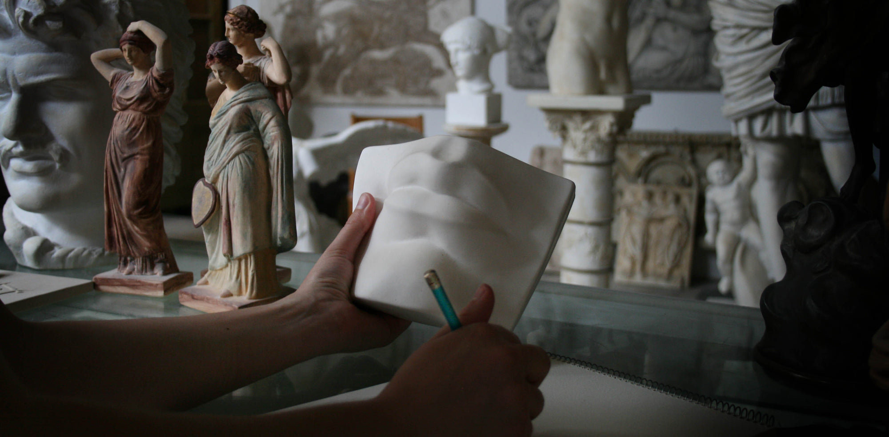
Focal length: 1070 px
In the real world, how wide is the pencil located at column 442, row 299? roughly 0.9 centimeters
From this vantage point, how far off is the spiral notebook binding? roughly 113.6 centimeters
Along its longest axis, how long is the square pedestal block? roughly 14.4 centimeters
